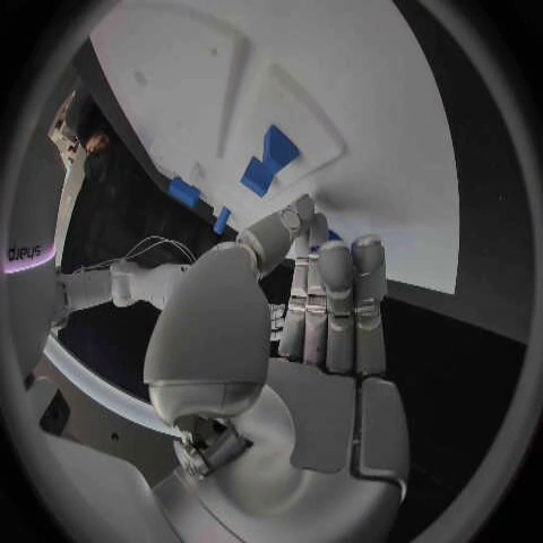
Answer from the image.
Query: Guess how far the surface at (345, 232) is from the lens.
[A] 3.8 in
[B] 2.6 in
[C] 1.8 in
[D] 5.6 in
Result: D
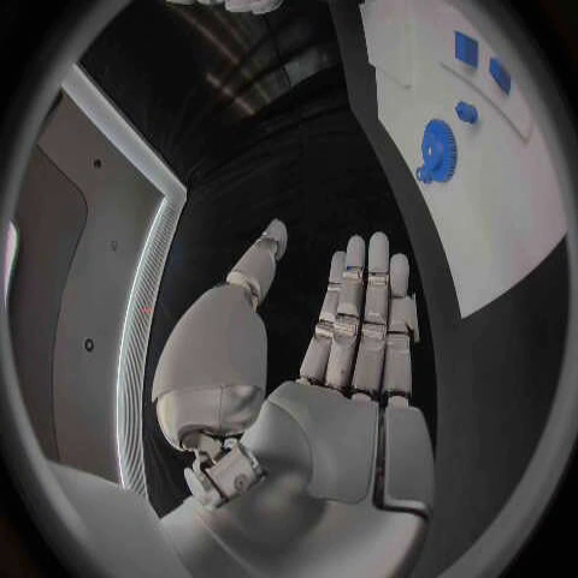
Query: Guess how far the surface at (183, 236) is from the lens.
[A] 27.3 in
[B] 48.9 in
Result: B
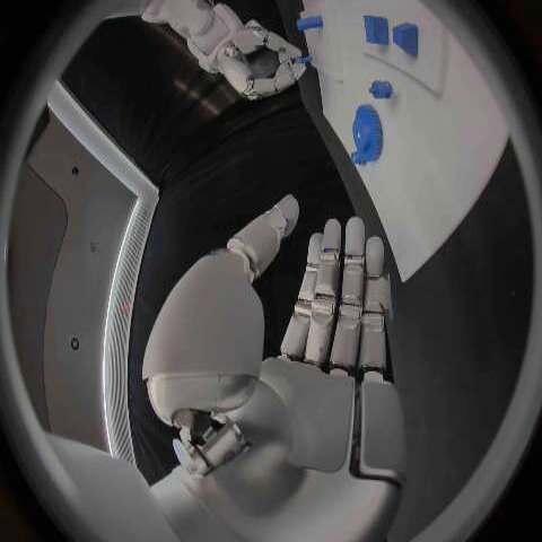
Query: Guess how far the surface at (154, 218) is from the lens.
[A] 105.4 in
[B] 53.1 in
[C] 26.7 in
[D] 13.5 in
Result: B
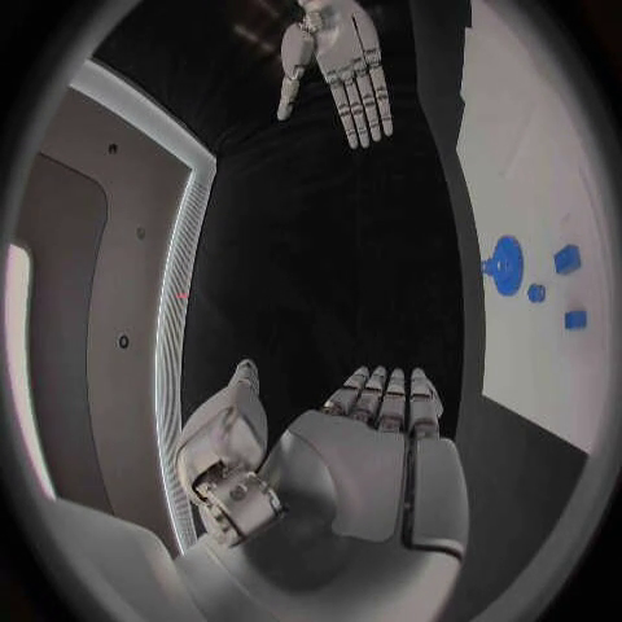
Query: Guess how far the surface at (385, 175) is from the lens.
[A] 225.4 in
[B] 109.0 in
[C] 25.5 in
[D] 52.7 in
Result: C
